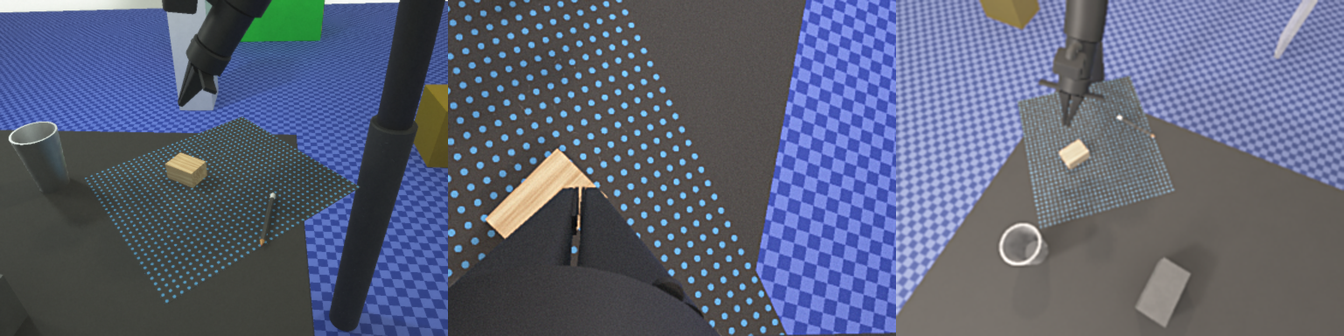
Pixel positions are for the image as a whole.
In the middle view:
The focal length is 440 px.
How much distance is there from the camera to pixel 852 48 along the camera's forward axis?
131.2 centimetres

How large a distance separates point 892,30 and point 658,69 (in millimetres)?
1267

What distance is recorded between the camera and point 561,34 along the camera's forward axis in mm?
300

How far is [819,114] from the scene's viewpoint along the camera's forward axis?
123.6cm

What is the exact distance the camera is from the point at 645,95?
316mm

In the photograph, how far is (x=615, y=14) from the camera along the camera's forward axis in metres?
0.32

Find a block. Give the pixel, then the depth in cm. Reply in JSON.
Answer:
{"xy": [537, 192], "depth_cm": 24.8}

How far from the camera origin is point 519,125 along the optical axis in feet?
0.92

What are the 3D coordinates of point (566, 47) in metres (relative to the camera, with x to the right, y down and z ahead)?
(-0.075, -0.085, 0.299)

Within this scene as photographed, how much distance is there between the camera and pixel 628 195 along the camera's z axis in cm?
30.0

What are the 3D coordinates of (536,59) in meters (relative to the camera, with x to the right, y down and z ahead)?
(-0.093, -0.075, 0.290)

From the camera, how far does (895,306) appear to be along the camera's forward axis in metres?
1.22
